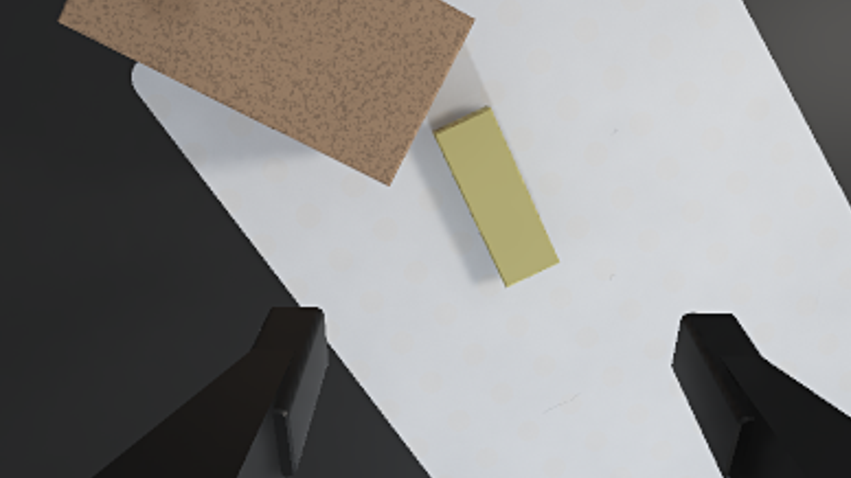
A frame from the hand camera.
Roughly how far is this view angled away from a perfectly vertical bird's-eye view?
15°

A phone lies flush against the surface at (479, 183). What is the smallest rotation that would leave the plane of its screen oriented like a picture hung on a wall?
90°

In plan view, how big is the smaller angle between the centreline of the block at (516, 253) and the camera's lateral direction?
64°

